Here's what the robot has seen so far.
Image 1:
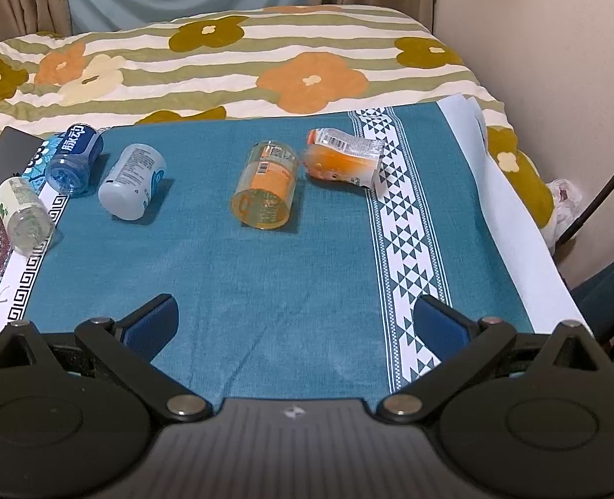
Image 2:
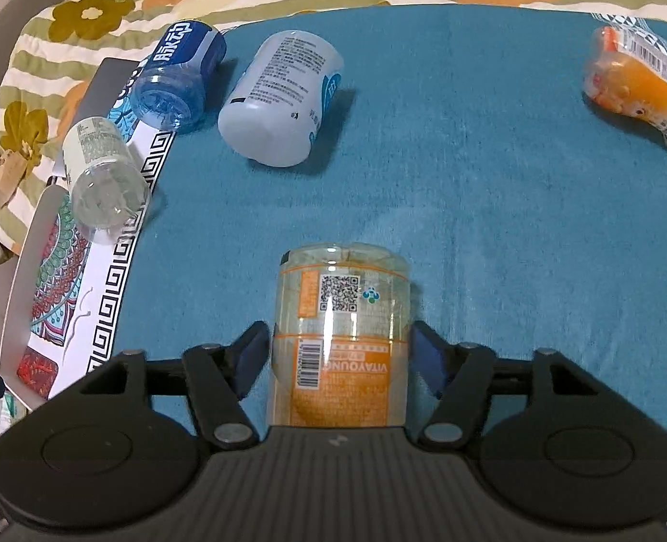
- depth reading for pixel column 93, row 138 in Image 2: 22.0 cm
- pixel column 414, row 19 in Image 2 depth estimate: 24.4 cm
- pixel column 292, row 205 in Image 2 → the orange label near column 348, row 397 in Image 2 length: 13.6 cm
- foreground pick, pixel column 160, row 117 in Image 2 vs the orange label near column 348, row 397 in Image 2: The orange label near column 348, row 397 in Image 2
